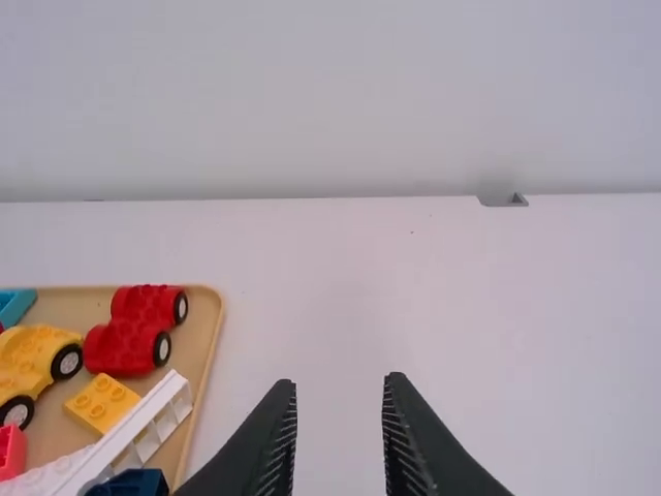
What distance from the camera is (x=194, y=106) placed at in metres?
0.512

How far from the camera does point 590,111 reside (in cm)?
53.8

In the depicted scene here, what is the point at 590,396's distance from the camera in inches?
12.52

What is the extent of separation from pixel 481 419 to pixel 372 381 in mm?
87

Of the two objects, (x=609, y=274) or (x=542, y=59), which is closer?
(x=609, y=274)

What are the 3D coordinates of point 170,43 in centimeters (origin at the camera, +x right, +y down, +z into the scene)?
(-19.8, -24.4, 46.9)

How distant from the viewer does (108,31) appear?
1.502ft

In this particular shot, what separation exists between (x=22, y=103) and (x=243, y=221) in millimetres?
311

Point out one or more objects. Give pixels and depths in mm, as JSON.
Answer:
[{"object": "yellow brick", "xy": [100, 403], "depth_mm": 284}]

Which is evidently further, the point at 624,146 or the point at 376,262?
the point at 624,146

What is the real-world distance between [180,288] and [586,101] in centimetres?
55.2

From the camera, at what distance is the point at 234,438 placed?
0.065m

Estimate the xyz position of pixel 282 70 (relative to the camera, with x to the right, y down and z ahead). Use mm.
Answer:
(-70, -222, 493)

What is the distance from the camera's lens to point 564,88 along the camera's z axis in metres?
0.519

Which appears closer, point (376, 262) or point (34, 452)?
point (34, 452)

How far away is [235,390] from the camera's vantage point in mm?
321

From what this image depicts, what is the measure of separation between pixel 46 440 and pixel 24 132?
1.395 feet

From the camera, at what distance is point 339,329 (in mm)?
374
